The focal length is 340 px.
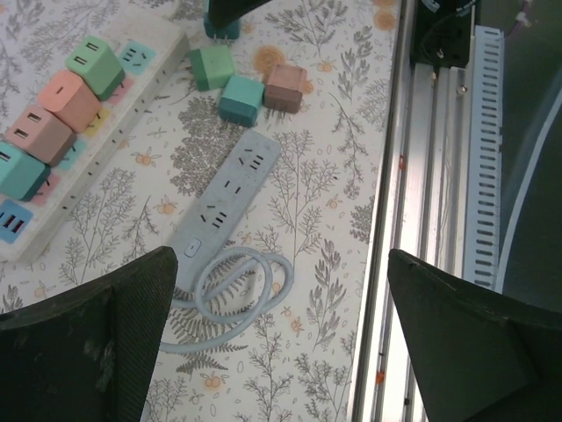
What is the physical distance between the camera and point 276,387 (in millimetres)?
330

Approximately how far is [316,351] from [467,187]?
24.6 centimetres

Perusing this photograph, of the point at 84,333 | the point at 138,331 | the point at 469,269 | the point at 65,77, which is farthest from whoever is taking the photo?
the point at 469,269

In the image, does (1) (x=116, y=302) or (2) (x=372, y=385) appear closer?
(1) (x=116, y=302)

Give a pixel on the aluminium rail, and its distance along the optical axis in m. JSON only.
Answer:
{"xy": [439, 176], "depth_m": 0.388}

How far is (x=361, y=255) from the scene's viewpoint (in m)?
0.363

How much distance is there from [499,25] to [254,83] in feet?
1.092

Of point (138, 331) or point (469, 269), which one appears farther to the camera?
point (469, 269)

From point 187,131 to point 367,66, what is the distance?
0.230m

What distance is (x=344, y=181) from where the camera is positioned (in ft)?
1.253

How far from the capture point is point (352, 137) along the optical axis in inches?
15.54

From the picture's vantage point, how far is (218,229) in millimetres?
336

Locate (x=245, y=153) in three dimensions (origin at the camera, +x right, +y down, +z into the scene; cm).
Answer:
(-3.3, -6.0, 35.5)

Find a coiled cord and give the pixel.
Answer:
[265,288]

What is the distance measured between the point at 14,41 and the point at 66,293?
0.463 m

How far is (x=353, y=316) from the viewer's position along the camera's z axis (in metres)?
0.348

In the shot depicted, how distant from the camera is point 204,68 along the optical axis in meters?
0.378

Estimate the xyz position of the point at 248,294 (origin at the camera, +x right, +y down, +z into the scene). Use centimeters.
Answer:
(-2.9, 8.5, 35.0)

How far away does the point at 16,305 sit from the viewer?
338 mm
